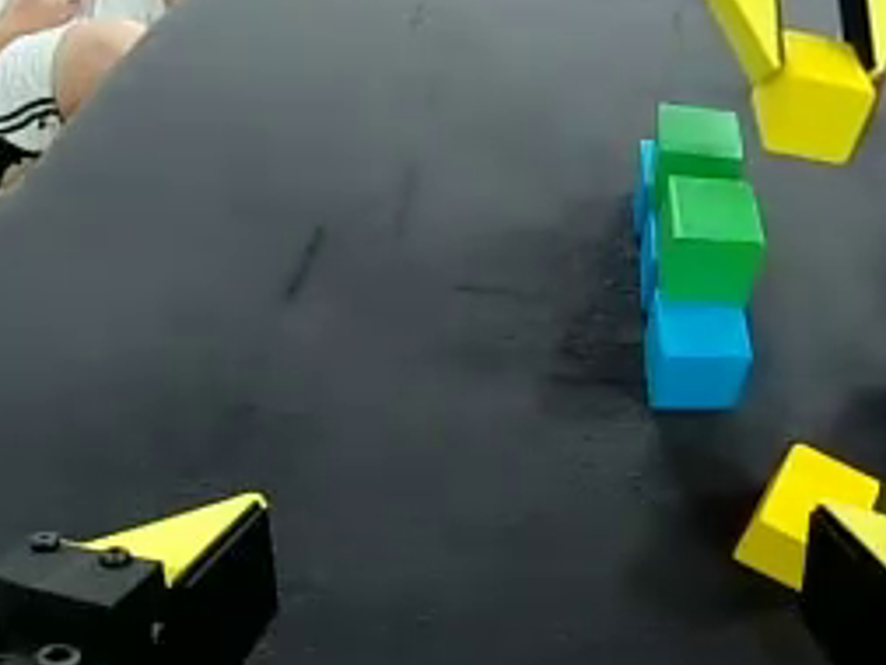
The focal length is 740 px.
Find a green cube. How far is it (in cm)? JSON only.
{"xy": [705, 222], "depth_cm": 23.0}
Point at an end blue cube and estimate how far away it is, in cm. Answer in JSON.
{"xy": [698, 344], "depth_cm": 23.1}
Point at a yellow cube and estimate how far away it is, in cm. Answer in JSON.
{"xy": [817, 103], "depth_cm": 21.9}
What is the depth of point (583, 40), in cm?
42.6
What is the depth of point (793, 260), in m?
0.30
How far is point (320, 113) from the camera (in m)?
0.37
